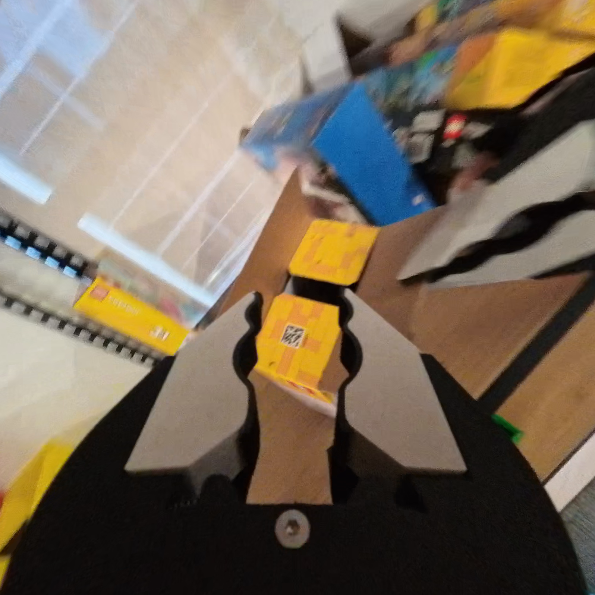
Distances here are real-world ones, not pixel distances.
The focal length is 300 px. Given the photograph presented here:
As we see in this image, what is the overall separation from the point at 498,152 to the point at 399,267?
0.077 metres

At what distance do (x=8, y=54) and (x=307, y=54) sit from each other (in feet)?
1.569

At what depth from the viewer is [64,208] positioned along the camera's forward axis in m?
0.582

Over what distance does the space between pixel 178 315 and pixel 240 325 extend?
21.24 inches

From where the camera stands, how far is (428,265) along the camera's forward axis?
170 mm

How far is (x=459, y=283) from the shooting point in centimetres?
17.2

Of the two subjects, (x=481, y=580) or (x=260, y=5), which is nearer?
(x=481, y=580)

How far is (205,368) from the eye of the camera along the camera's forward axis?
88 millimetres

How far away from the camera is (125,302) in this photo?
0.502m

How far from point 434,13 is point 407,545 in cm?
67.7

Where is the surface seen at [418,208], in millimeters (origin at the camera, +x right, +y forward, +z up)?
(157, 399, 113)

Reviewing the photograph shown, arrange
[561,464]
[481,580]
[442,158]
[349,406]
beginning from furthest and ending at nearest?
1. [561,464]
2. [442,158]
3. [349,406]
4. [481,580]

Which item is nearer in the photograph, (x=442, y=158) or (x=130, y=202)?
(x=442, y=158)

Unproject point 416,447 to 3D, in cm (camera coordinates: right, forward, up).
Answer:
(2.6, 6.4, -3.4)

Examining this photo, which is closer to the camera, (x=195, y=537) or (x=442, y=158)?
(x=195, y=537)

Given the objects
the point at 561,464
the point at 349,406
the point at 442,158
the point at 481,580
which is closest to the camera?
the point at 481,580

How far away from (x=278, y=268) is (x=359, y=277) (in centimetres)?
6.2

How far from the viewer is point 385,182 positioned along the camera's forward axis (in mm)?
362

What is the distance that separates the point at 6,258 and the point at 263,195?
51.8 centimetres

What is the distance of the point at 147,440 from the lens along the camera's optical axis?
0.067 metres

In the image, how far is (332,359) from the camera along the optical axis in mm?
193

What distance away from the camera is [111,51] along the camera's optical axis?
544mm

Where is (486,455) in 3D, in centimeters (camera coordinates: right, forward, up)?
(4.1, 6.2, -3.4)
